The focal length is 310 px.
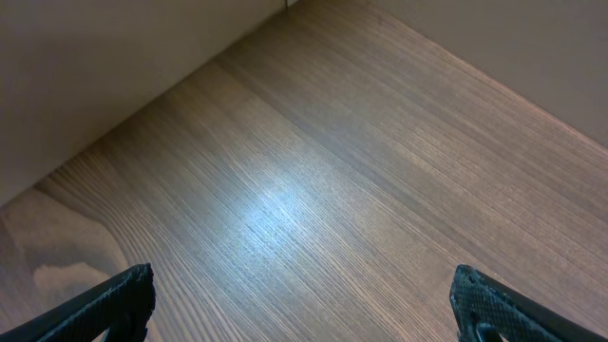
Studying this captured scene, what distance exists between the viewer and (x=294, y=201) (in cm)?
41.0

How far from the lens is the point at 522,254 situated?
37.1 cm

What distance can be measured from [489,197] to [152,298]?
0.422 meters

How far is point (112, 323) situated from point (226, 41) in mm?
530

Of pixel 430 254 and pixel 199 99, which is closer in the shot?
pixel 430 254

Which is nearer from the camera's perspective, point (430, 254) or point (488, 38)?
point (430, 254)

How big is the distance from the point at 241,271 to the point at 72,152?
0.320 metres

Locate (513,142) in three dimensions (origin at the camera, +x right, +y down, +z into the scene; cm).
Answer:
(29.5, -4.1, 43.5)

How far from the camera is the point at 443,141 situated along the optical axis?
44.1cm

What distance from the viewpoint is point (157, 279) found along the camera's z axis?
1.246 ft

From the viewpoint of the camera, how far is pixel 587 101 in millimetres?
403

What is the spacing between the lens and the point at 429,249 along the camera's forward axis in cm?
37.8

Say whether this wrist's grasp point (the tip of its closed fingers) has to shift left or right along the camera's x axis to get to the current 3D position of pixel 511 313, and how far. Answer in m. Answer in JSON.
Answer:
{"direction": "right", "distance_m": 0.047}

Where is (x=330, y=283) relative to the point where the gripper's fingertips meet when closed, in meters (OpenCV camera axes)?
(0.030, 0.099, 0.271)

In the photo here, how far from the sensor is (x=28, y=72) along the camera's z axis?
0.350 meters

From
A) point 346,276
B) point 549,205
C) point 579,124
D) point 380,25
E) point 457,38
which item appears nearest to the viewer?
point 346,276

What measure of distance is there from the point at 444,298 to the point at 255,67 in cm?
43.4

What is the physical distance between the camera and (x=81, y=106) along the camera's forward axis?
42.2 centimetres

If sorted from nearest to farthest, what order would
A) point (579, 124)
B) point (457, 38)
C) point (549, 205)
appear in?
point (549, 205) → point (579, 124) → point (457, 38)

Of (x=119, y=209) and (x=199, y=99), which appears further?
(x=199, y=99)

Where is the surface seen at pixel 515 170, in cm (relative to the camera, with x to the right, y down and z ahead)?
(28.6, -0.2, 41.7)

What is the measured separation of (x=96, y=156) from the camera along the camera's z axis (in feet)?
1.509

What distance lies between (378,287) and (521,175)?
24.9 cm

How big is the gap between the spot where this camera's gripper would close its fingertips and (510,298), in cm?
5.4

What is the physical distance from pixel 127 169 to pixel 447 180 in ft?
1.485

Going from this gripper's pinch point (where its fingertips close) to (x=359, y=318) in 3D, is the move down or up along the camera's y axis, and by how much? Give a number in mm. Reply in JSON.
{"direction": "down", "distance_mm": 133}

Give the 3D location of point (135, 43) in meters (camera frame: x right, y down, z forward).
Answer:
(-0.233, -0.176, 0.418)
